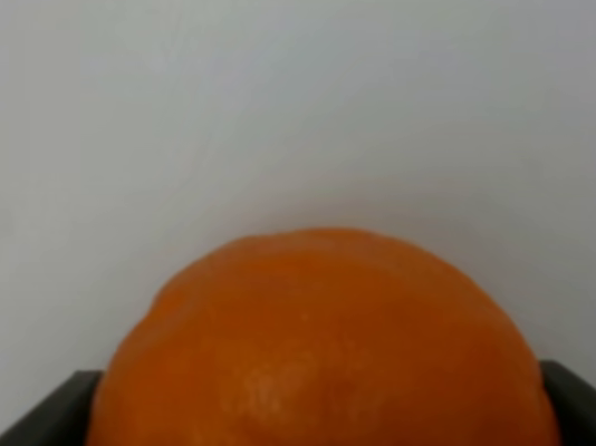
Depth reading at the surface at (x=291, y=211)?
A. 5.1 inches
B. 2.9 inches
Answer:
A. 5.1 inches
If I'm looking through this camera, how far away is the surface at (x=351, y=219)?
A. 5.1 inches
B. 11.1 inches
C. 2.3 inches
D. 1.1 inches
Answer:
A. 5.1 inches
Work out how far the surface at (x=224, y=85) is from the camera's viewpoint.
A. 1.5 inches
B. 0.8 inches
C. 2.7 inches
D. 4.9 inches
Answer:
D. 4.9 inches
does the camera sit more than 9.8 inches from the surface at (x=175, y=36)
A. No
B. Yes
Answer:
A. No
